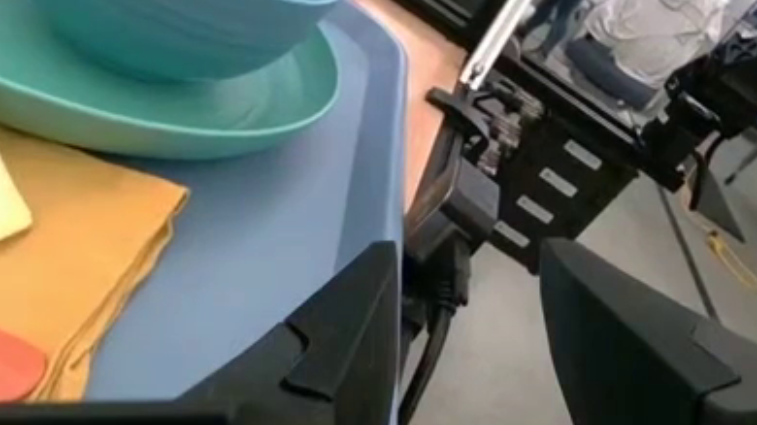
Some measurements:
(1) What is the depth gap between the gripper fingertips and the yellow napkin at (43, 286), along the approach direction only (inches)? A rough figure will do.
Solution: 2 in
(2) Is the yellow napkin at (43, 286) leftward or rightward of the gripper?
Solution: left
